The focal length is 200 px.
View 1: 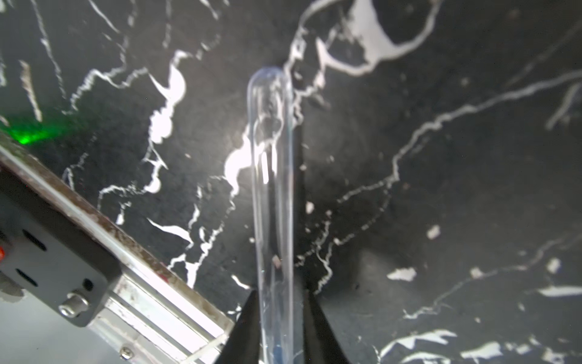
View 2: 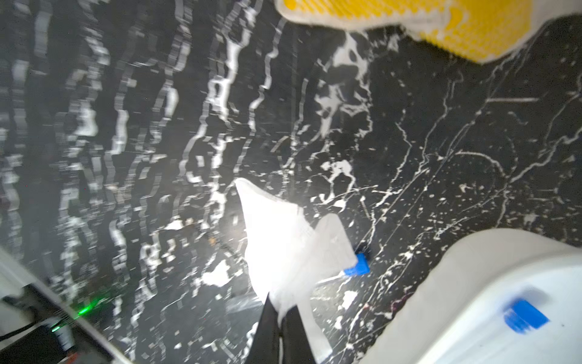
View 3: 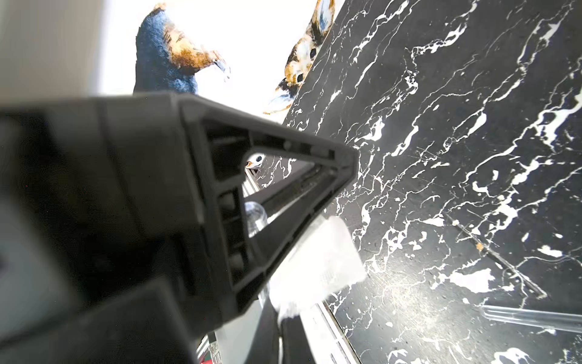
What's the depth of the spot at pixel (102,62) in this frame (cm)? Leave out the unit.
34.1
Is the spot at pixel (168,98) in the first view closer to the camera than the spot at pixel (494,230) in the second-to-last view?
yes
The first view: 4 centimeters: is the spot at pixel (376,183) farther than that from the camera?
yes
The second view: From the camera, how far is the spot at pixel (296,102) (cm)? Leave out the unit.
17.8
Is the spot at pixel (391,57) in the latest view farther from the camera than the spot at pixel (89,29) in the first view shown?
yes
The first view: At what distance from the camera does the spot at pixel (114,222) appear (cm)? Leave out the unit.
9.4
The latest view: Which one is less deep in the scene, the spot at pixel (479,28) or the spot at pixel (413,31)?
spot at pixel (479,28)
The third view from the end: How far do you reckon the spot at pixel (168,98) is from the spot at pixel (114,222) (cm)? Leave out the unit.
6.4
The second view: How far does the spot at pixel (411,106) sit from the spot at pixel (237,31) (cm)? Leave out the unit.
15.8
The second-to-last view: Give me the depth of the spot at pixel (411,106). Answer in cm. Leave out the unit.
15.6
